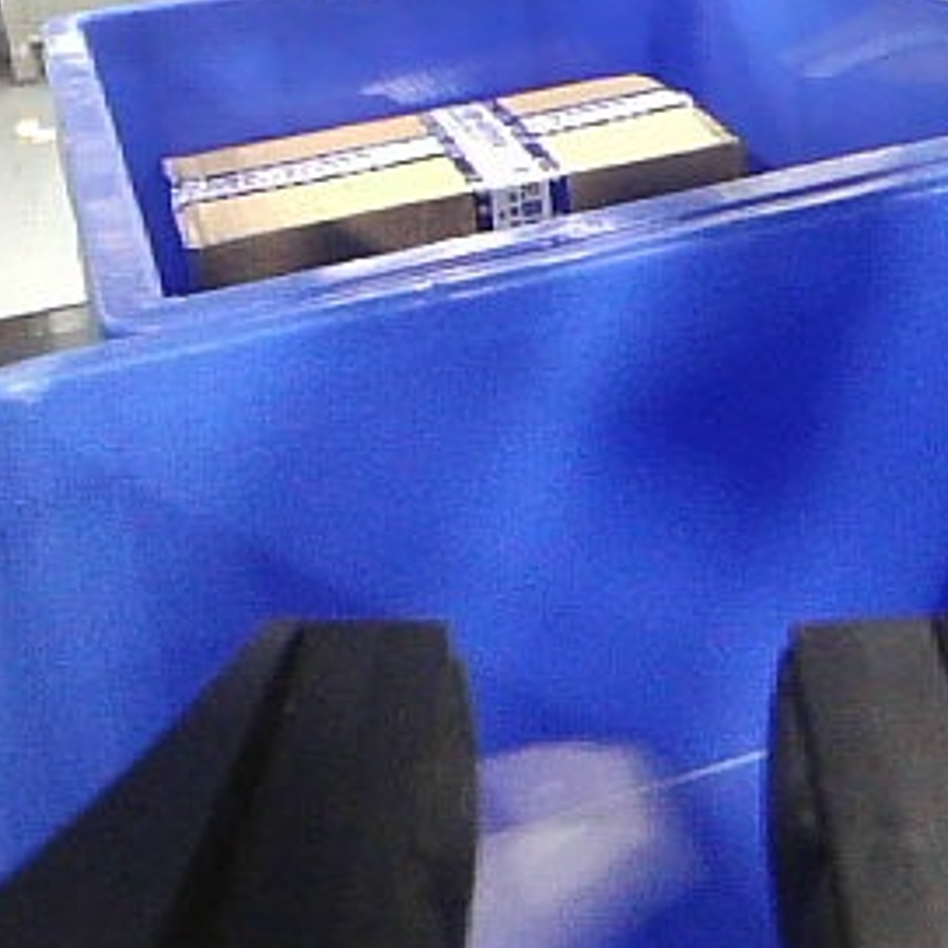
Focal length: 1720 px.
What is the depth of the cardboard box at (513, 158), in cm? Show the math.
Physical span ≈ 24.2 cm
Edges: (180, 226), (712, 119)
Span in pixels = √((712 - 180)² + (226 - 119)²) = 543 px
Distance from the camera = focal length · physical span / span in pixels = 1720 · 24.2 / 543 = 76.7 cm
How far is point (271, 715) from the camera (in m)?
0.101
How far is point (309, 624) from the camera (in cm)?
11.1
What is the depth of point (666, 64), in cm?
92.6
